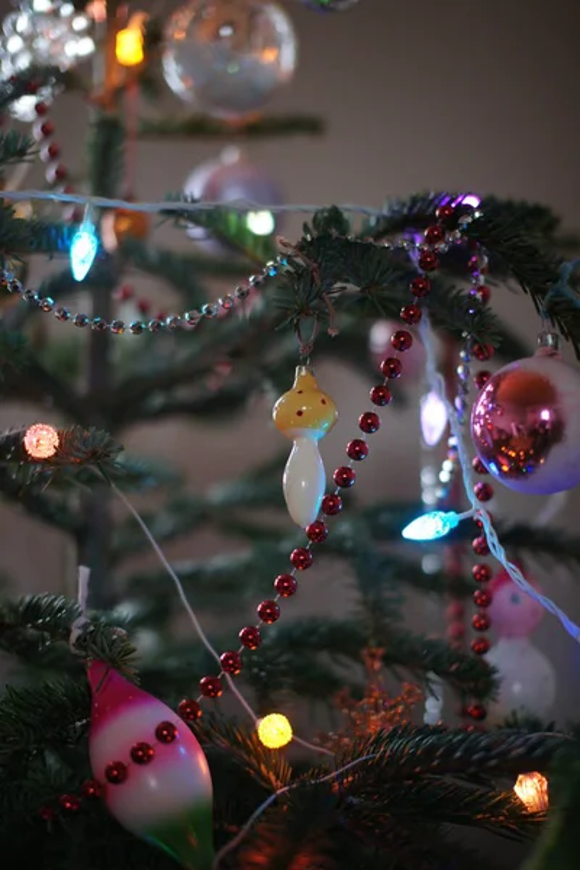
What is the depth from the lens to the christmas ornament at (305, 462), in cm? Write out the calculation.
Opposite edges: (311, 371), (289, 514)
Real size across the line of sight: about 8.0 cm
Size in the image = sqrt((311 - 289)^2 + (514 - 371)^2) = 145 px
Focal length: about 920 px
Depth = focal length * real size / size in the image = 920 * 8.0 / 145 = 50.8 cm
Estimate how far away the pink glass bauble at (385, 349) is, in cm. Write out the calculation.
Opposite edges: (401, 327), (401, 379)
Real size across the line of sight: about 5.0 cm
Size in the image = 379 - 327 = 52 px
Depth = focal length * real size / size in the image = 920 * 5.0 / 52 = 88.5 cm
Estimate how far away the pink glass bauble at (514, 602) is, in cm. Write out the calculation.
Opposite edges: (501, 569), (501, 637)
Real size across the line of sight: about 4.9 cm
Size in the image = 637 - 569 = 68 px
Depth = focal length * real size / size in the image = 920 * 4.9 / 68 = 66.3 cm
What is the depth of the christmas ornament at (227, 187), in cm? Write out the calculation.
Opposite edges: (223, 149), (223, 251)
Real size across the line of sight: about 10.6 cm
Size in the image = 251 - 149 = 102 px
Depth = focal length * real size / size in the image = 920 * 10.6 / 102 = 95.6 cm
